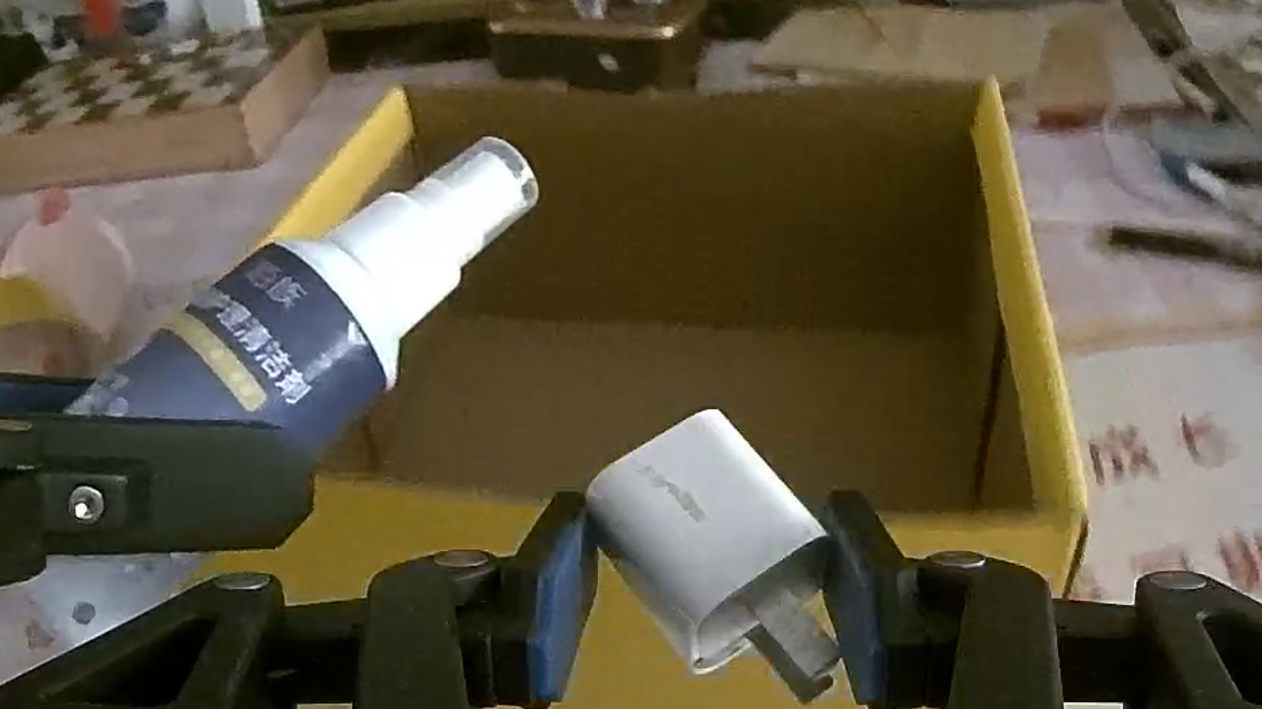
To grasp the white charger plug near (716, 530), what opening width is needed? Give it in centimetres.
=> 2.6
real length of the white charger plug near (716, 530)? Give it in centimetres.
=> 4.2
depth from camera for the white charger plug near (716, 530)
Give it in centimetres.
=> 13.2
